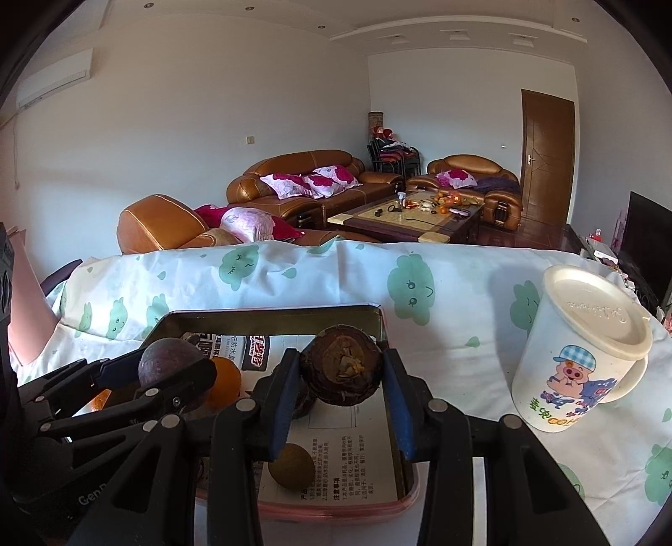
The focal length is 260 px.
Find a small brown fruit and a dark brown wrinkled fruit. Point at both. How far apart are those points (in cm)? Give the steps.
Small brown fruit: at (291, 466), depth ~ 11.4 cm
Dark brown wrinkled fruit: at (341, 366), depth ~ 10.6 cm
Gap across the image ~ 6.9 cm
Depth gap = 11.4 - 10.6 = 0.8 cm
Total distance = sqrt(gap across the image**2 + depth gap**2) = sqrt(6.9**2 + 0.8**2) = 6.9 cm
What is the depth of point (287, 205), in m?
2.009
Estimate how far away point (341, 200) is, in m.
2.417
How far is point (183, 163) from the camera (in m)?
1.907
